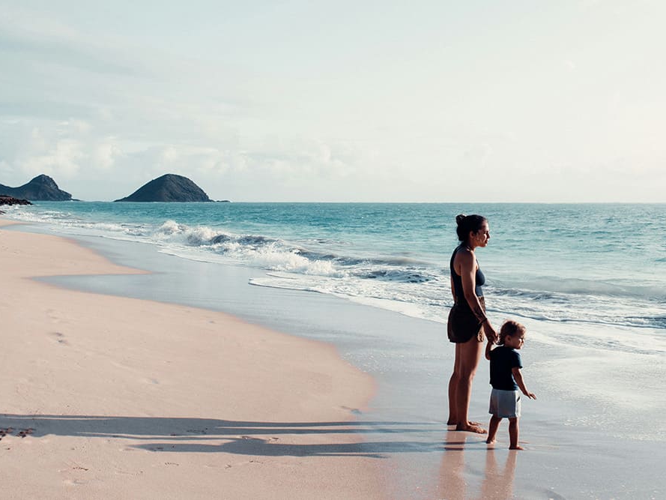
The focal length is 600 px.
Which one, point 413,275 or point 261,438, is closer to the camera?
point 261,438

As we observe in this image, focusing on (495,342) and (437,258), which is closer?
(495,342)

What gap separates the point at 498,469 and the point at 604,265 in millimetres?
20576

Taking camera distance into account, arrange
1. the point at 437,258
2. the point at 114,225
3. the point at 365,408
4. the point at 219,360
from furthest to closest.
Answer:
the point at 114,225 > the point at 437,258 > the point at 219,360 > the point at 365,408

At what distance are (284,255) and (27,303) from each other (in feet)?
43.1

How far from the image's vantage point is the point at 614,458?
4.40m

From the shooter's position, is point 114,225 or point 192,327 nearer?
point 192,327

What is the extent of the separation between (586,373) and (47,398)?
5.61m

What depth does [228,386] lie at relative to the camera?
5.90m

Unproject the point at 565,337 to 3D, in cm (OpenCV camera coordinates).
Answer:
(355, 134, 911)

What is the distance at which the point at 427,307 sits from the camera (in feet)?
39.2

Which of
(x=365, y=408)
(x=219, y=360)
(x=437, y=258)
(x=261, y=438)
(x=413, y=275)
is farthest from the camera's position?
(x=437, y=258)

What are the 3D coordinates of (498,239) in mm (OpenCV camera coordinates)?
(10207, -645, 36867)

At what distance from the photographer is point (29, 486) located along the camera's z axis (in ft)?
11.2

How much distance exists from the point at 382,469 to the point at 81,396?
259 cm

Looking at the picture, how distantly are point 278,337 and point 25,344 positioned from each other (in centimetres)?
331

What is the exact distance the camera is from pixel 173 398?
5.32 meters

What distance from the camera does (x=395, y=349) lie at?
26.4 feet

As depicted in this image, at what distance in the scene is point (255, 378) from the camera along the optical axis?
6.31 meters

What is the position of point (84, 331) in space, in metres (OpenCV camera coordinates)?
(-2.97, 0.98, 7.26)

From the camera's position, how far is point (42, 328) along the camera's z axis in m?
7.01

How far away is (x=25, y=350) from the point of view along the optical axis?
234 inches

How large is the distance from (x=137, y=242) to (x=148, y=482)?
2824cm
